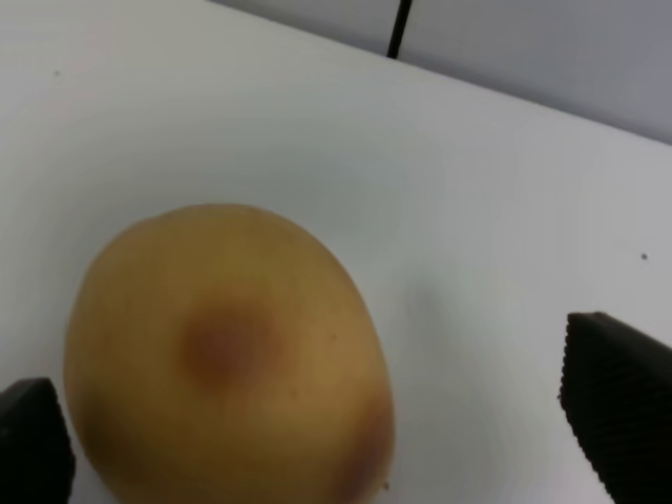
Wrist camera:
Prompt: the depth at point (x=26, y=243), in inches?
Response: 7.5 in

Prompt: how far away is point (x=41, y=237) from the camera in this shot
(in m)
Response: 0.192 m

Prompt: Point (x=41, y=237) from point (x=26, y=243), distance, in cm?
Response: 0.4 cm

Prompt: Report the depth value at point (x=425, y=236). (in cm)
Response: 21.5 cm

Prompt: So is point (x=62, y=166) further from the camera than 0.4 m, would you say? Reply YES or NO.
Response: NO

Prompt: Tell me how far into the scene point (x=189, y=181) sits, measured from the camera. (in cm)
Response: 21.1 cm

